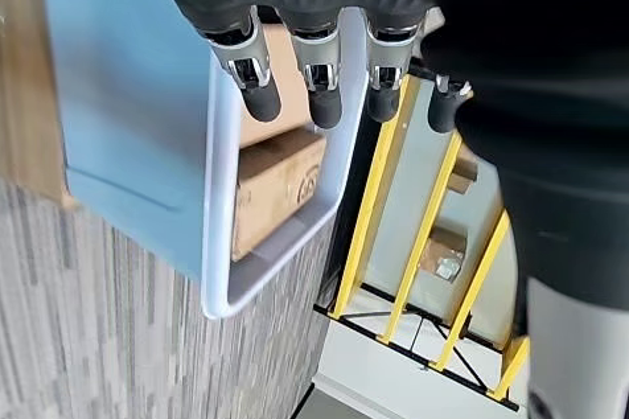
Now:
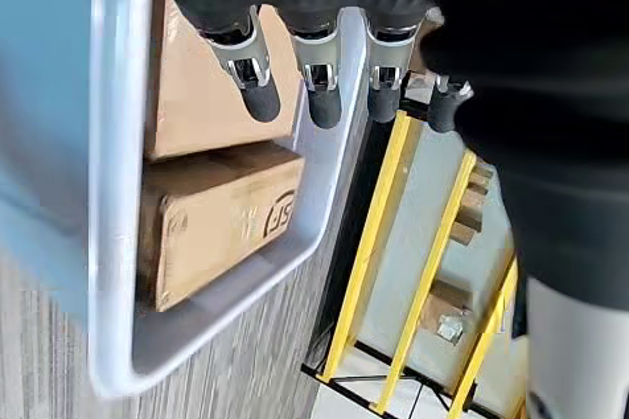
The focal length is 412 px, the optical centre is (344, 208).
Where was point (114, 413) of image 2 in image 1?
[165, 346]
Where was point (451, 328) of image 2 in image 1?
[448, 268]
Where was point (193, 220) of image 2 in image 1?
[253, 195]
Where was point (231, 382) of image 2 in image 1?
[256, 321]
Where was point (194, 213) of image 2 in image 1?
[254, 190]
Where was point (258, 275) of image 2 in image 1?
[295, 232]
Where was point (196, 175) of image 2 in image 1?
[251, 160]
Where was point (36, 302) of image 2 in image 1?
[104, 258]
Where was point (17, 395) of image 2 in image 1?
[93, 334]
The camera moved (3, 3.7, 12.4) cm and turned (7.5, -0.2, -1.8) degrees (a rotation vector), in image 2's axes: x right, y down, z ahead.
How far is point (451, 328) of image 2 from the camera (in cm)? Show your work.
Same point in image 1: (448, 268)
Lens distortion: small
Corrected for the turn = (448, 268) rotated by (-7.5, 0.2, 1.8) degrees = (450, 328)
Parallax in x = 450 − 451 = -1 px, too small to triangulate
Depth ≈ 184.0 cm
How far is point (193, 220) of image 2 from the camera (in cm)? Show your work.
Same point in image 1: (253, 195)
Lens distortion: small
Corrected for the turn = (253, 195) rotated by (-7.5, 0.2, 1.8) degrees = (254, 246)
Parallax in x = 254 − 193 = 61 px
Pixels from centre = 254 − 344 = -90 px
Depth = (focal length × move right − pixels from centre × move ahead) / parallax = (412 × 3 − (-90) × 12.4) / 61 = (1236 − (-1116)) / 61 = 2352 / 61 = 38.6 cm
